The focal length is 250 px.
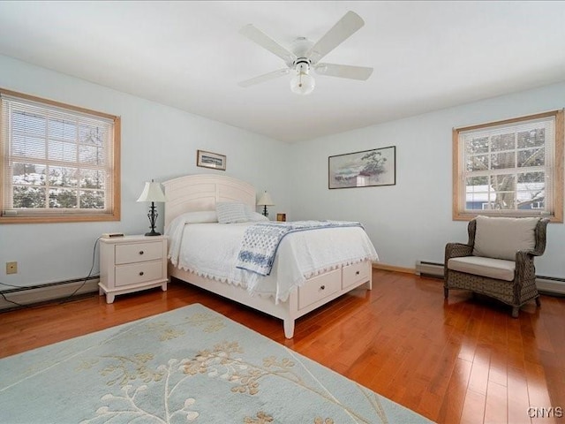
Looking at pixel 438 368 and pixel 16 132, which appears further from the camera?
pixel 16 132

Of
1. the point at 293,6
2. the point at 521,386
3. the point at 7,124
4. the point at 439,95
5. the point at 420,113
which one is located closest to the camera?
the point at 521,386

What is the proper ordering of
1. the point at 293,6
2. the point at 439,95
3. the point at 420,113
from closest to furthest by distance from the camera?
the point at 293,6
the point at 439,95
the point at 420,113

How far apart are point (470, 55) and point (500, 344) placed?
8.31 ft

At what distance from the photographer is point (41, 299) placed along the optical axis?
2.60 m

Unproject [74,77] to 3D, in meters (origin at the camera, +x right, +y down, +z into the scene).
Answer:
(-2.38, -1.54, 2.85)

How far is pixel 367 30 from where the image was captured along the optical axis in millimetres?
2049

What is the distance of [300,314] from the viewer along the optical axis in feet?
6.81

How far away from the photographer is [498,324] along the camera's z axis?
2191 mm

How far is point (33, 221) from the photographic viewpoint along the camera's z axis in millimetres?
2594

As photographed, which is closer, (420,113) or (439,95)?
(439,95)

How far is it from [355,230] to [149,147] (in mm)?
2968

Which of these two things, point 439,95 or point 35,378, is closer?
point 35,378

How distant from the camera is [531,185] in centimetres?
314

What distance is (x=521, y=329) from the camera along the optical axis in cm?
211

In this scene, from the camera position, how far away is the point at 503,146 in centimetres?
334

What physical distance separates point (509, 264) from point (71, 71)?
16.6 ft

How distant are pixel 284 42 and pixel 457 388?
2797 millimetres

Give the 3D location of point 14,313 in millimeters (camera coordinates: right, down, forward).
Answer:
(-2544, 960, 2361)

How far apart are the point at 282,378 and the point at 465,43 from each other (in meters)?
3.03

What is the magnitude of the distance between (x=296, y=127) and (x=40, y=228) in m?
3.82

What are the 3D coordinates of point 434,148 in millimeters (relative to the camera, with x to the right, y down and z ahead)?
(2315, -960, 3781)

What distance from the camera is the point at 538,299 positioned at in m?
2.70
